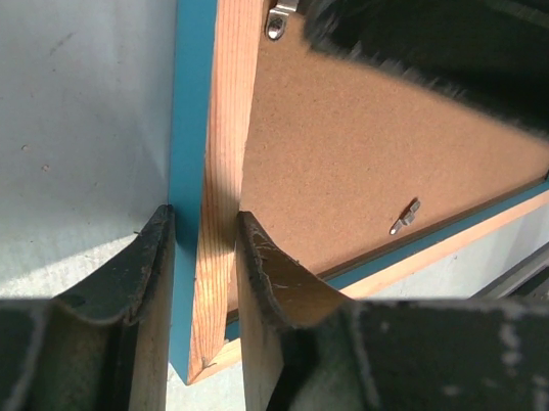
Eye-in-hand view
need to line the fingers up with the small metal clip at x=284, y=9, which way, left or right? right
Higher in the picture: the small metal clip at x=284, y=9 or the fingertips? the small metal clip at x=284, y=9
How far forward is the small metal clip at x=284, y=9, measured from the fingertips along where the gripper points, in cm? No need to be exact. 4 cm
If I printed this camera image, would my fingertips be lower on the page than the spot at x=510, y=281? no
